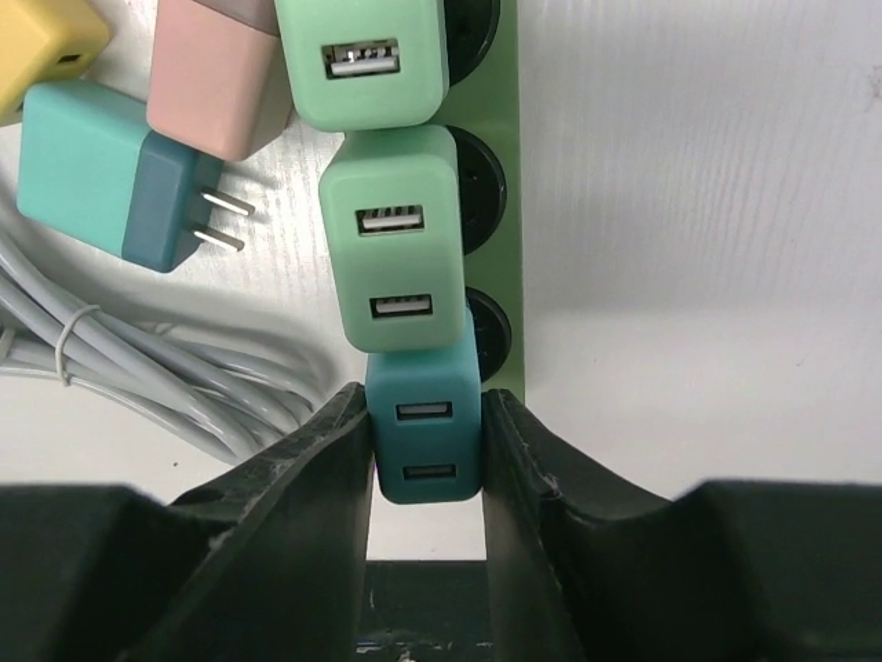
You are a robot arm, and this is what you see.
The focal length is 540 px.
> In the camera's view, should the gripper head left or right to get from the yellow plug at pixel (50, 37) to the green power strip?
right
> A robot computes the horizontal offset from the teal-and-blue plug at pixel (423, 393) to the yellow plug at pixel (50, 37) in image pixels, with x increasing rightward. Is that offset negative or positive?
negative
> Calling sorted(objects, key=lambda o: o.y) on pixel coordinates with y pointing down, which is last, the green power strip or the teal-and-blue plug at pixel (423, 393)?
the teal-and-blue plug
